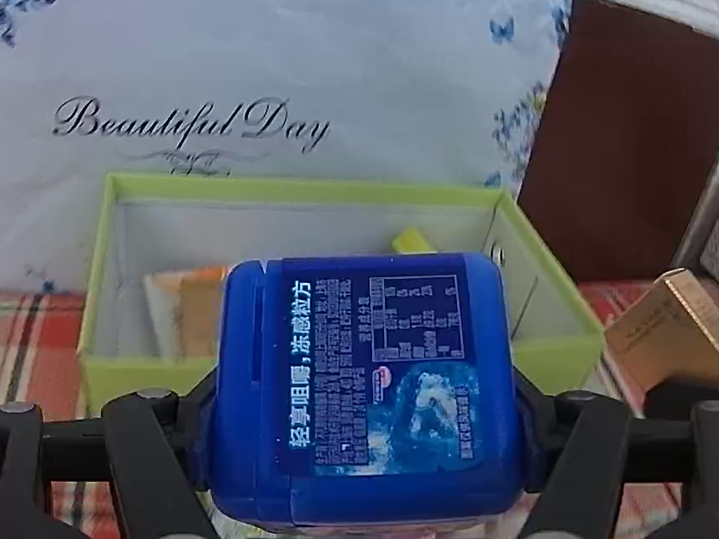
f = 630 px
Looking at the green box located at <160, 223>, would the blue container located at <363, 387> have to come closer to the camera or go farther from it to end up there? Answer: farther
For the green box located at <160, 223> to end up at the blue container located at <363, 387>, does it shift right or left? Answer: right
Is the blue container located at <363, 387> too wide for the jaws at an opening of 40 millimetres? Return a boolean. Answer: True
